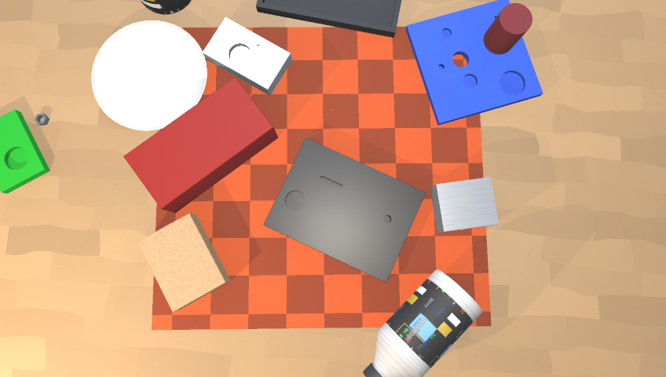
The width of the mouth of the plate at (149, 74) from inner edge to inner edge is 0.138 meters.
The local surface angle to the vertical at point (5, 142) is 90 degrees.
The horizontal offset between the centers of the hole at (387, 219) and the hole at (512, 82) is 0.231 meters.
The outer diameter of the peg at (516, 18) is 0.038 meters.
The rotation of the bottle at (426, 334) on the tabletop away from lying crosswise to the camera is 45 degrees.
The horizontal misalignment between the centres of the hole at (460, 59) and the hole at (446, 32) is 0.038 meters.
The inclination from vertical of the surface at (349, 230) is 90 degrees.
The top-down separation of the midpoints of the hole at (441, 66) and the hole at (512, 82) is 0.090 meters.
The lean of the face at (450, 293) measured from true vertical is 69 degrees.
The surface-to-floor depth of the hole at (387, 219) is 0.011 meters.
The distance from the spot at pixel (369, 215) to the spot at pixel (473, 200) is 0.120 meters.
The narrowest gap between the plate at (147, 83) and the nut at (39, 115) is 0.065 meters.
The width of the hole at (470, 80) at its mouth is 0.018 meters.
